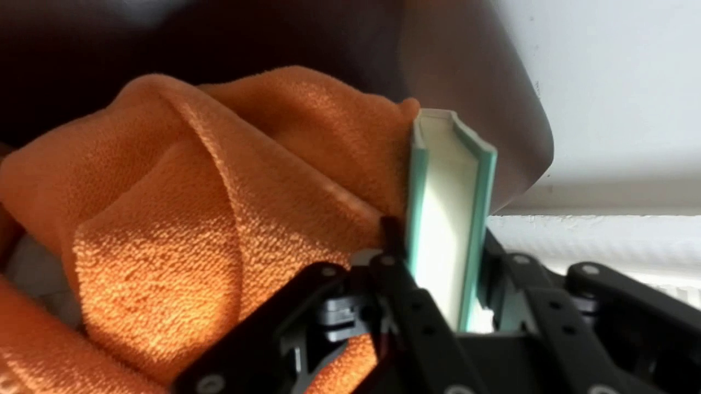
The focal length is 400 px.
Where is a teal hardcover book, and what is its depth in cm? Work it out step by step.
Pixel: (446, 192)
Edge pixels: (407, 219), (486, 221)
Apparent size = √((486 − 407)² + (221 − 219)²) = 79 px
True size ≈ 2.7 cm
Depth = focal length × true size / apparent size = 400 × 2.7 / 79 = 13.7 cm
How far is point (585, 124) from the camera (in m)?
0.637
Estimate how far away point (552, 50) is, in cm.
62.2
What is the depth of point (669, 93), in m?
0.559
